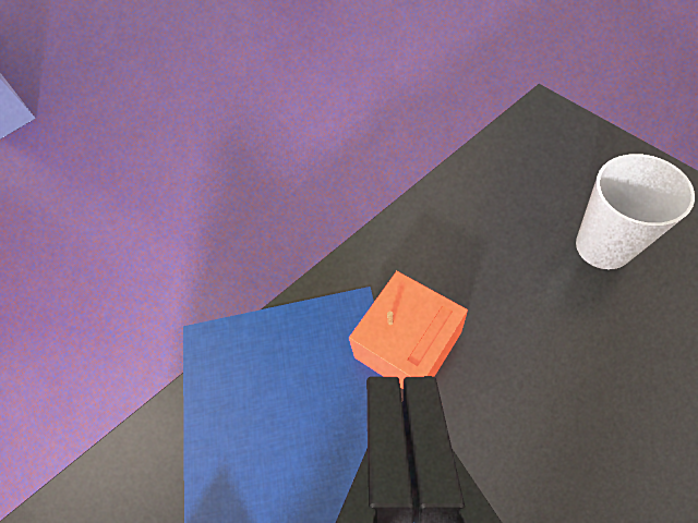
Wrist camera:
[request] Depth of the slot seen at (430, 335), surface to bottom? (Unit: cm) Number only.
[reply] 0.4
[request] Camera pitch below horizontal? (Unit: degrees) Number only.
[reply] 60
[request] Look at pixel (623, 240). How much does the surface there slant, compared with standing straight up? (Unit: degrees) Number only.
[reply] 7
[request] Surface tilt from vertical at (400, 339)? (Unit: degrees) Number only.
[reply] 90
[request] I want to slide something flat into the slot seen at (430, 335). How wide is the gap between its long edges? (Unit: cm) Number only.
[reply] 1.2
